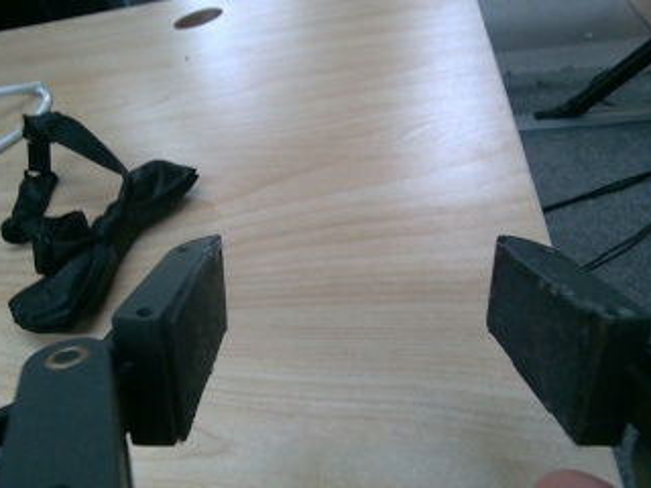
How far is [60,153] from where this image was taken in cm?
28.2

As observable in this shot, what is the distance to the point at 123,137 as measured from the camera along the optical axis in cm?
28.1

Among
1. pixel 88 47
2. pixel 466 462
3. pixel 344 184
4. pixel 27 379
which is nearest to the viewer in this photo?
pixel 27 379

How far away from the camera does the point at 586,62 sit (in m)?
1.453

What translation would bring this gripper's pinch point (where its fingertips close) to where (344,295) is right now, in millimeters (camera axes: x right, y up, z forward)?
(-1, -13, 50)

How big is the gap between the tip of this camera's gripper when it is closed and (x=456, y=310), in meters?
0.054

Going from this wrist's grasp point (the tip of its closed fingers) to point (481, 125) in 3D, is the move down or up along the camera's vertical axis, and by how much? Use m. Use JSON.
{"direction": "up", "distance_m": 0.064}

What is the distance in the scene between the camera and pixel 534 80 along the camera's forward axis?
4.784ft

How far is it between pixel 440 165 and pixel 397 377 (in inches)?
4.09

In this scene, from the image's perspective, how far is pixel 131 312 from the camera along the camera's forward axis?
0.070 meters

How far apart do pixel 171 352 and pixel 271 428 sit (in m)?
0.076

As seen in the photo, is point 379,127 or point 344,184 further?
point 379,127

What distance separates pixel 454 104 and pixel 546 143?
117.0 centimetres

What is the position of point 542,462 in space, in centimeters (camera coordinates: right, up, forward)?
(5.6, -5.7, 11.4)

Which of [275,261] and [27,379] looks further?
[275,261]

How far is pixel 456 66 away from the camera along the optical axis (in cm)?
25.9

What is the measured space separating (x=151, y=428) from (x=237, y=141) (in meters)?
0.200

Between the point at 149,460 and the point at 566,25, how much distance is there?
200.6cm

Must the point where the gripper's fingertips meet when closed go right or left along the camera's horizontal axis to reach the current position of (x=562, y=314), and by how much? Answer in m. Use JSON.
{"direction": "right", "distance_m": 0.032}

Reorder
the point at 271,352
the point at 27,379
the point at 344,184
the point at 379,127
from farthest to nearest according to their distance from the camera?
the point at 379,127, the point at 344,184, the point at 271,352, the point at 27,379

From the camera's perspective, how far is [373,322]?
0.153 m

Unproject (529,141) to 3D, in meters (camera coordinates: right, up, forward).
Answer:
(0.584, 0.294, 1.262)

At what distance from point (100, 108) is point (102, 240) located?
0.178m

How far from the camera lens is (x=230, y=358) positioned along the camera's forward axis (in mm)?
154

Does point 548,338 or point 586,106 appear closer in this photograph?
point 548,338

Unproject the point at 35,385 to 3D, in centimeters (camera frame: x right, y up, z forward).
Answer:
(-4.0, -1.9, 6.0)

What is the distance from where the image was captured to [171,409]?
0.071m
